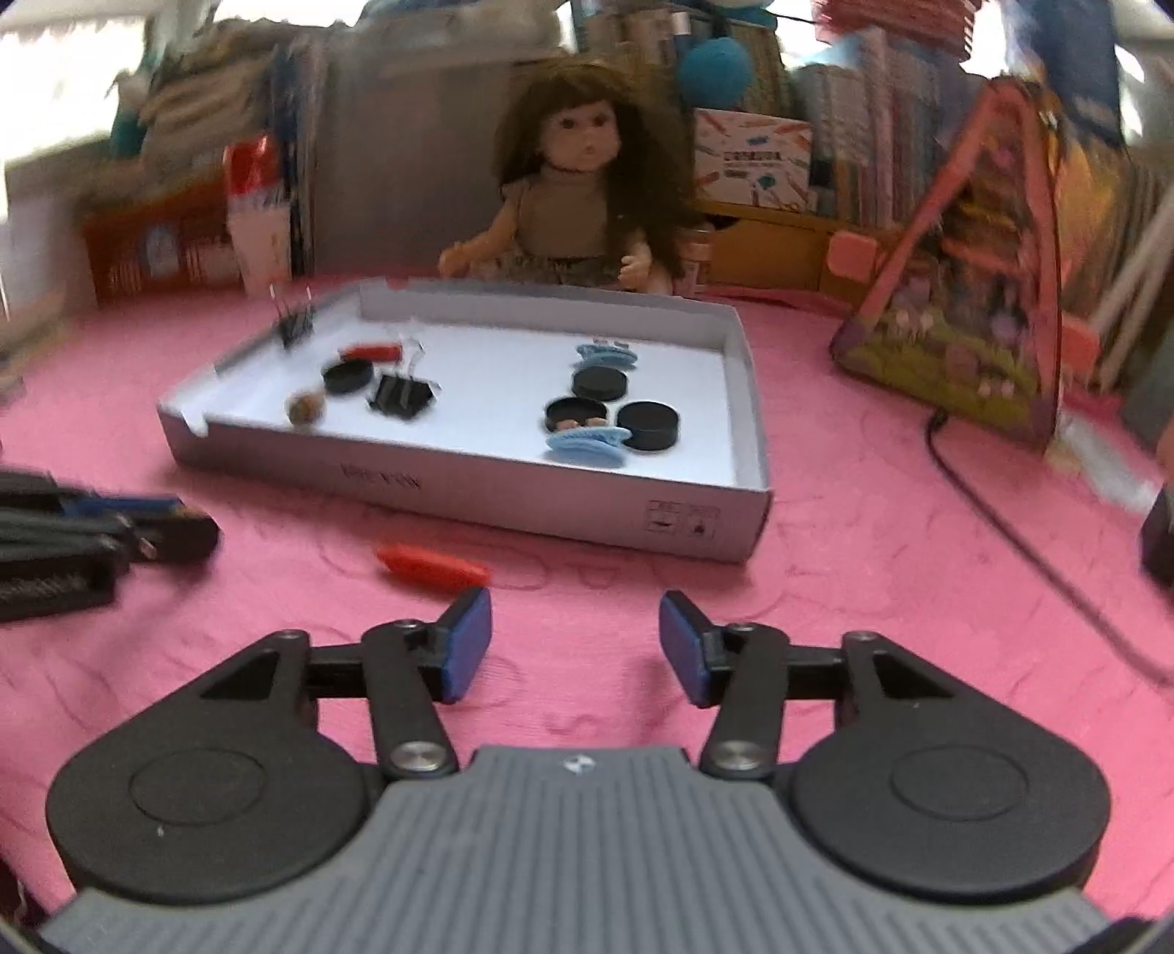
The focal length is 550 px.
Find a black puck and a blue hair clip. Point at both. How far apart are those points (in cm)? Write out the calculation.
Black puck: at (654, 425), depth ≈ 26.9 cm
Blue hair clip: at (585, 445), depth ≈ 26.1 cm
Gap in the image plane ≈ 3.6 cm
Depth gap = 26.9 − 26.1 = 0.8 cm
Total distance = √(gap in the image plane² + depth gap²) = √(3.6² + 0.8²) = 3.7 cm
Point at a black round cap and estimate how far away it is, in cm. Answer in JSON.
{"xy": [352, 376], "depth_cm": 30.8}
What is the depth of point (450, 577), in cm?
18.9
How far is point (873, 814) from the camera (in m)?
0.043
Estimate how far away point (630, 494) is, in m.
0.196
